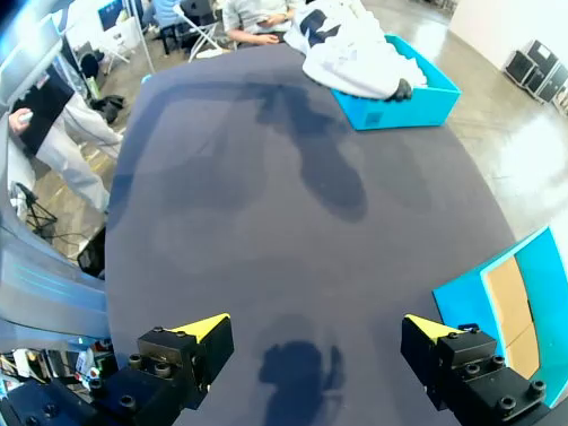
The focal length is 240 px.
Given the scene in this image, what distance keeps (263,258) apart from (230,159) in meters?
0.238

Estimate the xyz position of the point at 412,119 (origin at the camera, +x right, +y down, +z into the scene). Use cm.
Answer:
(33.0, -25.9, 53.0)

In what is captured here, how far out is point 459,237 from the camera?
411mm

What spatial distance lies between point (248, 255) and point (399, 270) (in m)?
0.275

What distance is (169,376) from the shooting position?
54 millimetres

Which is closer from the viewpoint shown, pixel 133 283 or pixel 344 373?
pixel 344 373

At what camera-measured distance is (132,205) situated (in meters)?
0.477

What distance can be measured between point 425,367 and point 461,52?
531.1 cm

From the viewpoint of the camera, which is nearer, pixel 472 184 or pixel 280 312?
pixel 280 312

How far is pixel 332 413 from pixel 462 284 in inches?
11.90

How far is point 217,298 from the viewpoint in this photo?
1.254 ft

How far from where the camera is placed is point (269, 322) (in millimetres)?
362

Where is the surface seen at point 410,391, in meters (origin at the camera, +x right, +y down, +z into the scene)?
(0.211, 0.313, 0.284)

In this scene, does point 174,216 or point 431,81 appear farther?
point 431,81

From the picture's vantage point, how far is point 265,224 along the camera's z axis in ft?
1.447

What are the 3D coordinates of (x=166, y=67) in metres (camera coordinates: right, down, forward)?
(-1.508, -1.798, 2.271)

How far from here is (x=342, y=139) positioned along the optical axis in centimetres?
53.3

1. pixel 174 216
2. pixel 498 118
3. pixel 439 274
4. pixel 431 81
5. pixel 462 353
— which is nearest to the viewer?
pixel 462 353

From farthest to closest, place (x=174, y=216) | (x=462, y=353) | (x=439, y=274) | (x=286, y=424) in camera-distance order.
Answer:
(x=174, y=216) → (x=439, y=274) → (x=286, y=424) → (x=462, y=353)

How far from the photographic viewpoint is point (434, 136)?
1.796 feet

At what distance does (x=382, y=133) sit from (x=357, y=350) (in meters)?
0.499

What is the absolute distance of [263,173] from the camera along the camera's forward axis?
0.493 meters

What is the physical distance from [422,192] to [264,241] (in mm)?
357
